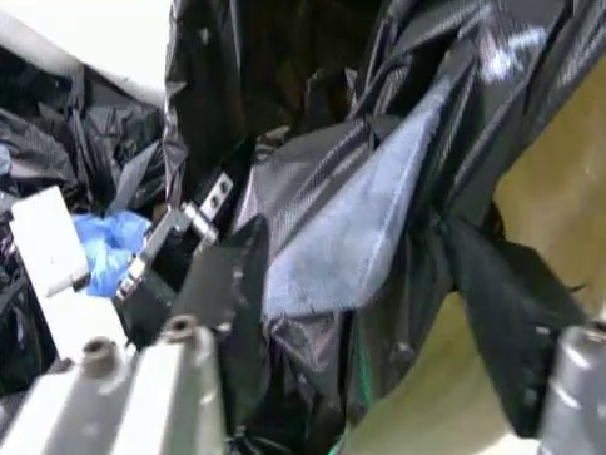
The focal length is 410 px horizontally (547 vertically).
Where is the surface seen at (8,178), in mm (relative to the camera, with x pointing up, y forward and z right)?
(88, 995, -715)

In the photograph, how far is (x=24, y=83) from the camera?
3.502 feet

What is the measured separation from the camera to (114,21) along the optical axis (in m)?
0.71

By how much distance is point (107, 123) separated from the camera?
804mm

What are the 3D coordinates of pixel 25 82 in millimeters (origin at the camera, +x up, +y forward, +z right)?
(284, 1074, -724)

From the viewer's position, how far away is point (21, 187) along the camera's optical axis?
0.97 metres

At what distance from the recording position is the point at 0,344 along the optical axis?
2.448 ft

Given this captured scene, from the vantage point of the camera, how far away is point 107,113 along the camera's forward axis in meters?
0.81

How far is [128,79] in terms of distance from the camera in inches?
33.19

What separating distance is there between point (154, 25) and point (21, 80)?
0.59m

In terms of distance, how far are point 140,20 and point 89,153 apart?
229mm

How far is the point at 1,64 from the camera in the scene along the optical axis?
3.585 feet
